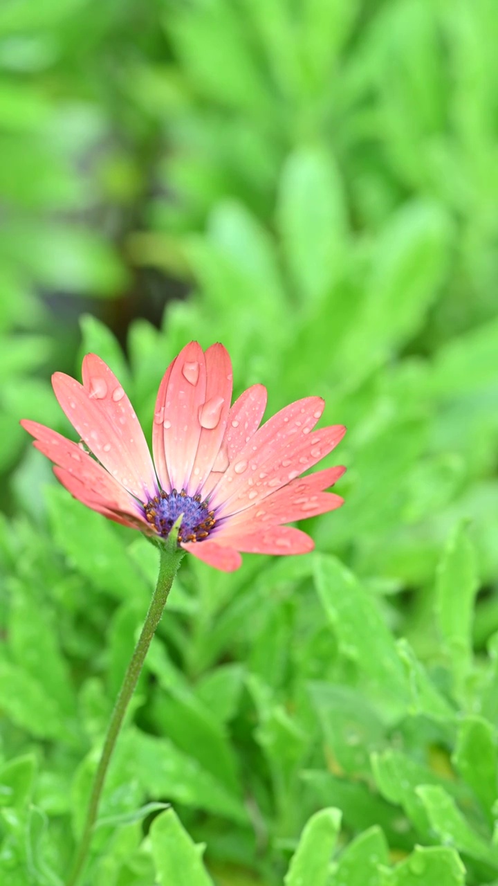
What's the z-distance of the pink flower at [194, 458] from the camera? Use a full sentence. From where the picture was taken, the pink flower at [194, 458] is about 27.4 centimetres away.
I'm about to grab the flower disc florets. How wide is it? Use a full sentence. The estimated width of the flower disc florets is 1.2 centimetres.
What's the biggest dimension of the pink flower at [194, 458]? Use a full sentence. The span of the pink flower at [194, 458] along its longest direction is 5.5 centimetres.
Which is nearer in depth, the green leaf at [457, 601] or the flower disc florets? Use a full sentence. From the camera's viewpoint, the closer of the green leaf at [457, 601] and the flower disc florets is the flower disc florets.
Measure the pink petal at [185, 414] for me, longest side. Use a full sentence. Physically, the pink petal at [185, 414] is about 2.6 centimetres in length.
